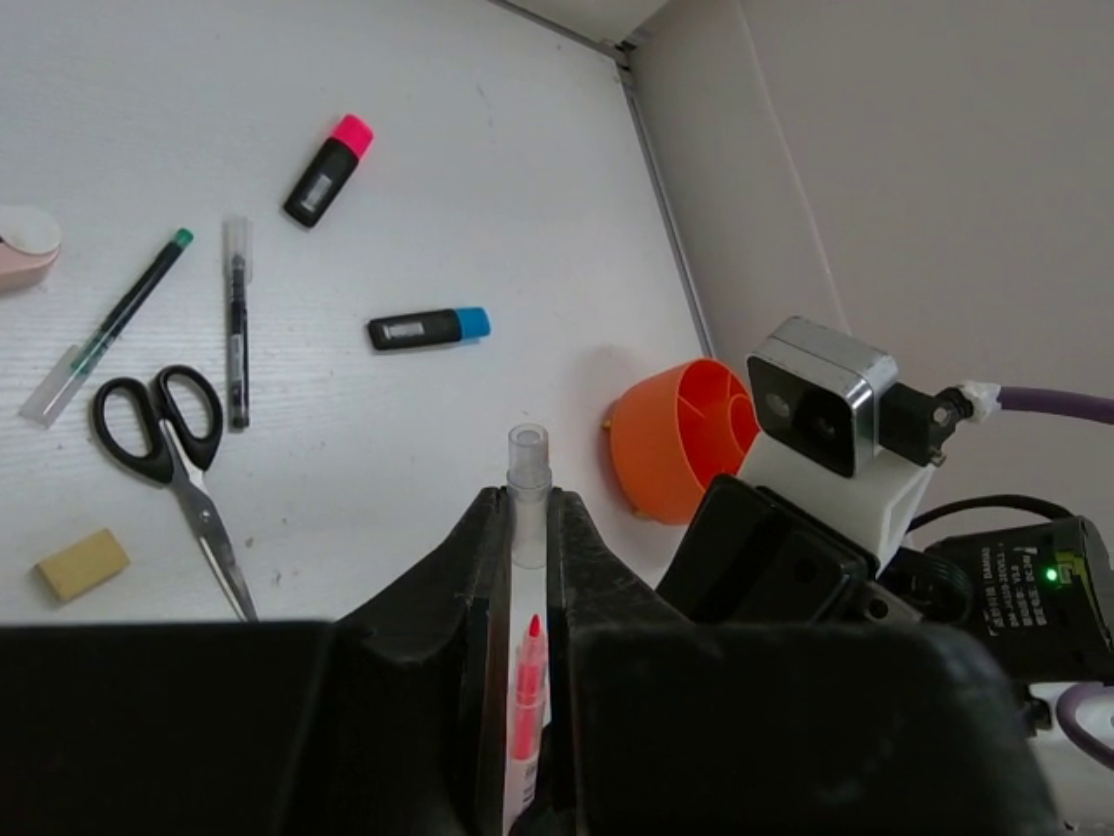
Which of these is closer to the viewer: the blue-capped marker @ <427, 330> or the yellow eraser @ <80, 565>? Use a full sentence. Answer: Checking the blue-capped marker @ <427, 330> against the yellow eraser @ <80, 565>, the one with less depth is the yellow eraser.
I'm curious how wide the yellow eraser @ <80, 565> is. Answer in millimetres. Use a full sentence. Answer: The real-world width of the yellow eraser @ <80, 565> is close to 23 mm.
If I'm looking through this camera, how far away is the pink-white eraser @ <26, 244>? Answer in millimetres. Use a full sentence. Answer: From where the picture was taken, the pink-white eraser @ <26, 244> is about 332 mm away.
